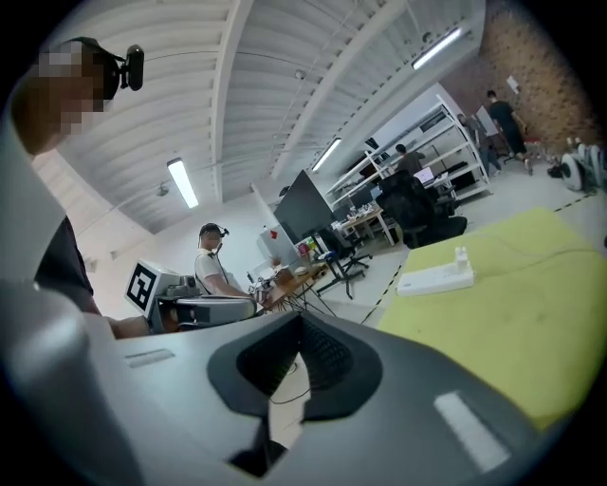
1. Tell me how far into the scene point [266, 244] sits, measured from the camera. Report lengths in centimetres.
About 261.2 centimetres from the camera.
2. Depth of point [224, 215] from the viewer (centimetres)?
About 302.8 centimetres.
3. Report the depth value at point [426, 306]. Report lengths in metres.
I'd estimate 0.284 metres.
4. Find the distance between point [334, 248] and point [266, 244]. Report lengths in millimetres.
That's roughly 1224 millimetres.
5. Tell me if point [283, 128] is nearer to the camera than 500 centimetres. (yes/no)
Yes
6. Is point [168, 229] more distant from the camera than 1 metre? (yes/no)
Yes
